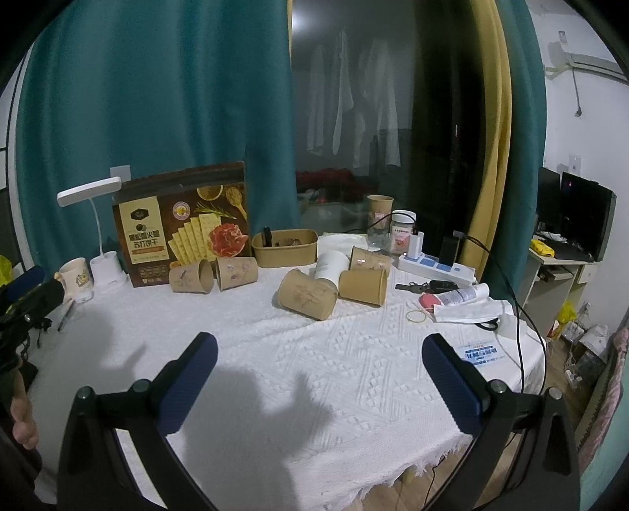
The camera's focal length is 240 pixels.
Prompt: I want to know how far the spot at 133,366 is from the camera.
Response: 28.7 cm, roughly.

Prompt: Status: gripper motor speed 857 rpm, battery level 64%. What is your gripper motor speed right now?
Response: 857 rpm

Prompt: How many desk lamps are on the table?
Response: There is one desk lamp on the table.

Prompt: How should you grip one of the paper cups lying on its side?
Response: Gently, so it isn't crushed.

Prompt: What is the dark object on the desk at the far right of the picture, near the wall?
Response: It is a computer monitor.

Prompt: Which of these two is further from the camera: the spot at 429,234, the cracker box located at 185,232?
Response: That would be the spot at 429,234.

